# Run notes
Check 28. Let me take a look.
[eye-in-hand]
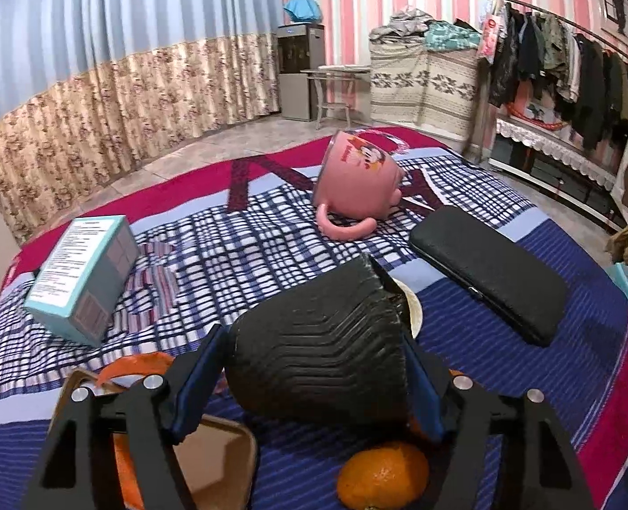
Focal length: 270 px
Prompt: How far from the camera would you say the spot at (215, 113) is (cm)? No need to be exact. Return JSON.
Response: {"answer_cm": 217}

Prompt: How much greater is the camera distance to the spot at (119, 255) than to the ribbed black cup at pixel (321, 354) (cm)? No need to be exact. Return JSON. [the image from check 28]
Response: {"answer_cm": 10}

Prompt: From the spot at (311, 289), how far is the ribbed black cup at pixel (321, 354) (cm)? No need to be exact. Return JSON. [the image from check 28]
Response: {"answer_cm": 3}

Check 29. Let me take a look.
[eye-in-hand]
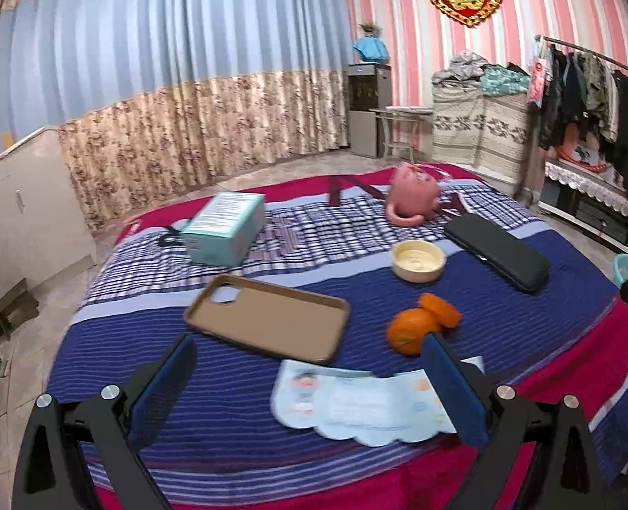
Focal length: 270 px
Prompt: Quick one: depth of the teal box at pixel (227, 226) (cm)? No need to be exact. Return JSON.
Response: {"answer_cm": 30}

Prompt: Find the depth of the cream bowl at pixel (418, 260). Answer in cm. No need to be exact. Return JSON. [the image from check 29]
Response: {"answer_cm": 29}

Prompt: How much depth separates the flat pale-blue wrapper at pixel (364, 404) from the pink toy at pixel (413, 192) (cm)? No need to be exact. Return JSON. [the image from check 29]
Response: {"answer_cm": 18}

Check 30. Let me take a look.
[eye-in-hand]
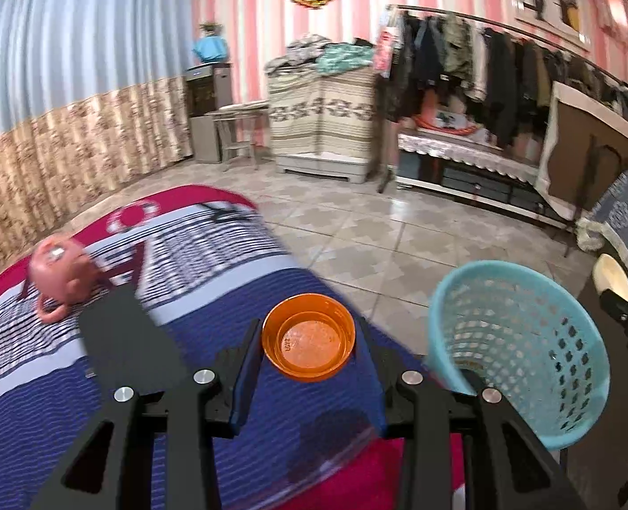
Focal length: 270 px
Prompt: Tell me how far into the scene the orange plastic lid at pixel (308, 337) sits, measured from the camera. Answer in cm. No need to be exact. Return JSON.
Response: {"answer_cm": 11}

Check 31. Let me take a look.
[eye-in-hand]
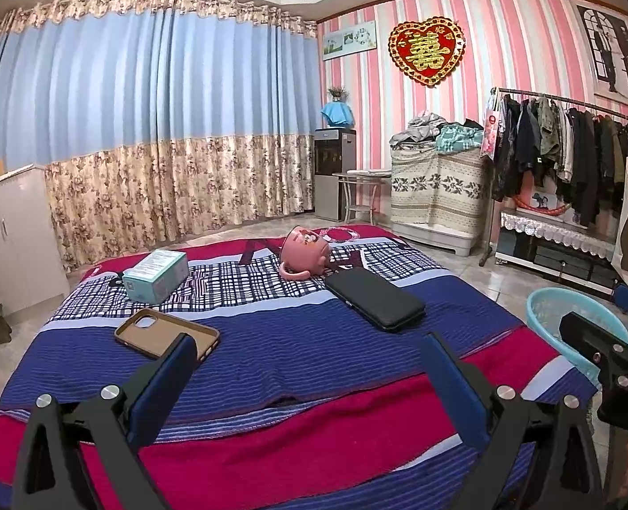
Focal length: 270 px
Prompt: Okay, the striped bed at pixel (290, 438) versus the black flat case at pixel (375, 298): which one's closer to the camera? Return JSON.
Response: {"answer": "striped bed"}

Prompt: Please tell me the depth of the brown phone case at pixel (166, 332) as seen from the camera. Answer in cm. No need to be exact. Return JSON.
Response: {"answer_cm": 32}

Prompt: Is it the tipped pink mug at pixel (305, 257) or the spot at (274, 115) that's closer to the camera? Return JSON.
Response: {"answer": "tipped pink mug at pixel (305, 257)"}

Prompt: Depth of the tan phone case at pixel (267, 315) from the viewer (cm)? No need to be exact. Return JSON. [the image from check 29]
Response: {"answer_cm": 25}

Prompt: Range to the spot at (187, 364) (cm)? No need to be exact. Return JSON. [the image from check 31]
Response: {"answer_cm": 9}

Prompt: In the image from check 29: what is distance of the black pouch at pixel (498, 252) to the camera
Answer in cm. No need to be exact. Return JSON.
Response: {"answer_cm": 28}

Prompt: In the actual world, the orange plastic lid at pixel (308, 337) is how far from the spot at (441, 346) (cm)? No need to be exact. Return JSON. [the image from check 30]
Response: {"answer_cm": 15}

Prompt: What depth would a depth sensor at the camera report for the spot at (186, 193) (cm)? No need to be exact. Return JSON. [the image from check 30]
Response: {"answer_cm": 41}

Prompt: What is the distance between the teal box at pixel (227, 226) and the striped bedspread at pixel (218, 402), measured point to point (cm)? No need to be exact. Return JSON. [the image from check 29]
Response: {"answer_cm": 19}

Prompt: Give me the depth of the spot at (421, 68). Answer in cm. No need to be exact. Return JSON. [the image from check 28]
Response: {"answer_cm": 143}

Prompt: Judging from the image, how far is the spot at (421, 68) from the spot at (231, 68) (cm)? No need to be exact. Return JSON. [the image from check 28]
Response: {"answer_cm": 165}

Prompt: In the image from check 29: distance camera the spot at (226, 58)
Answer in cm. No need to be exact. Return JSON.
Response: {"answer_cm": 180}

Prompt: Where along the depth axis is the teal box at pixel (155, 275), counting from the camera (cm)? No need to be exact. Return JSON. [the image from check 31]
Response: {"answer_cm": 37}

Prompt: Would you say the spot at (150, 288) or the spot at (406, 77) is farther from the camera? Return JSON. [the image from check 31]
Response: {"answer": "spot at (406, 77)"}

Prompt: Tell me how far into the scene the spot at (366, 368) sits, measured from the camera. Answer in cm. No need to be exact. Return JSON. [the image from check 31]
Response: {"answer_cm": 27}

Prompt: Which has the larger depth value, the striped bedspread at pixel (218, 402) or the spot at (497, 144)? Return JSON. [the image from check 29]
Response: {"answer": "spot at (497, 144)"}

